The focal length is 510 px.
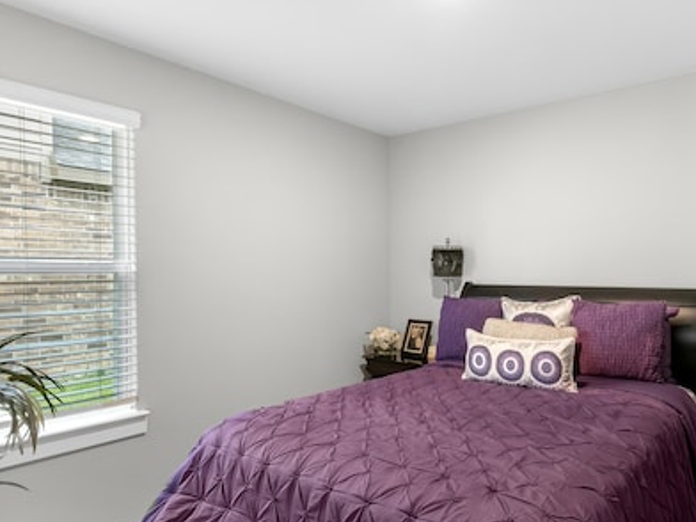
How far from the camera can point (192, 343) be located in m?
3.03

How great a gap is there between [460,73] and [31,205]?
2.27m

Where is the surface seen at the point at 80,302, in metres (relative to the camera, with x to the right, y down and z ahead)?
(-1.28, 0.20, 2.67)

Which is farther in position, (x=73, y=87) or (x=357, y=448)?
(x=73, y=87)

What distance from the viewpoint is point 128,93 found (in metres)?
2.78

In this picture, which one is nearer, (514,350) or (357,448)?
(357,448)

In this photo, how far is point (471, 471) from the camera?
1.44m

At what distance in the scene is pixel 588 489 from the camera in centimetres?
133

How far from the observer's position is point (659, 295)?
8.90 feet

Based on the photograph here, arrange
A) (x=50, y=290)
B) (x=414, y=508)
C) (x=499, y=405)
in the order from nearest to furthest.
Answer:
(x=414, y=508) < (x=499, y=405) < (x=50, y=290)

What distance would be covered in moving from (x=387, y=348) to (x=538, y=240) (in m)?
1.35

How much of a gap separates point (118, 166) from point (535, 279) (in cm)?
258

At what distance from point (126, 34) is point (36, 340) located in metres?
1.50

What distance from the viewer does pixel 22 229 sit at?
249 centimetres

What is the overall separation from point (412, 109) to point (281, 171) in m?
1.01

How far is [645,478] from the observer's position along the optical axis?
1.53m

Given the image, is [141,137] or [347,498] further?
[141,137]

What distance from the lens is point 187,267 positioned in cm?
301

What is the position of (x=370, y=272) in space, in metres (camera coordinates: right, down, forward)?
(0.20, 0.09, 4.11)

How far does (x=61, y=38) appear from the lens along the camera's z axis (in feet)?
8.39

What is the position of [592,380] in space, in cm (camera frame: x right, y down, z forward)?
(126, 62, 249)

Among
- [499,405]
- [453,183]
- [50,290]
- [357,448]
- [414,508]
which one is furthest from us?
[453,183]

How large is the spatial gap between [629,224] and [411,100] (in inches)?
63.4
